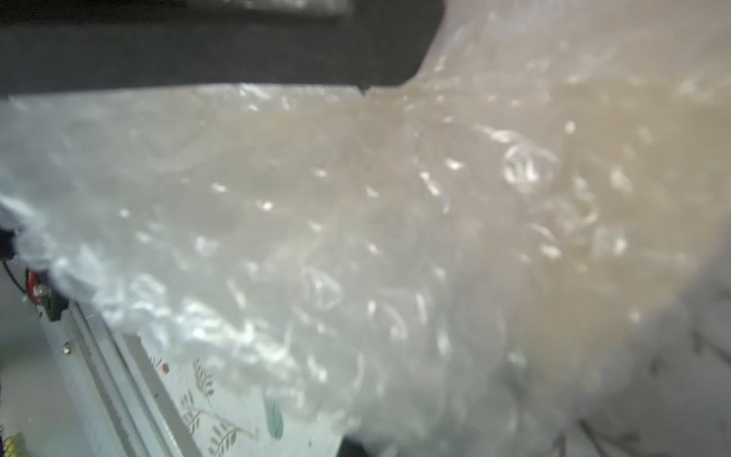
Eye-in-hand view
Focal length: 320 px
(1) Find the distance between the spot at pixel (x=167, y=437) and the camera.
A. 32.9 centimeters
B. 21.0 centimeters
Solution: B
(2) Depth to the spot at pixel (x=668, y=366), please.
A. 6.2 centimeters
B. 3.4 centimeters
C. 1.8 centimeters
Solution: A
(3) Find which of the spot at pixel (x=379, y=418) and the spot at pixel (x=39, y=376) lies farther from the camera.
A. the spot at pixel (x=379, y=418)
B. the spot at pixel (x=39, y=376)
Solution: B
